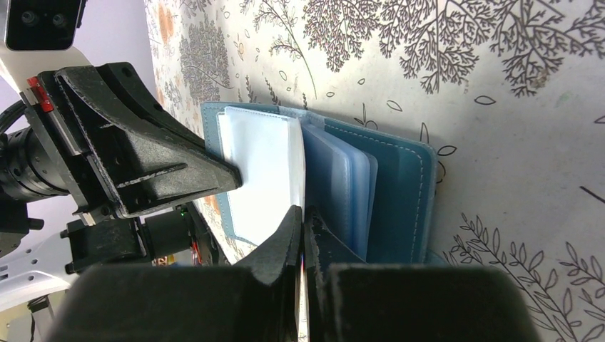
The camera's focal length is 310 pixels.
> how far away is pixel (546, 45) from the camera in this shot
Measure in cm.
7.3
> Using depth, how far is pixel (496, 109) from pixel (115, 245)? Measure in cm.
42.5
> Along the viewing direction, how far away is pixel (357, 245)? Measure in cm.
11.4
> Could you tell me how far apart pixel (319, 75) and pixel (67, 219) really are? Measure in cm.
72.7
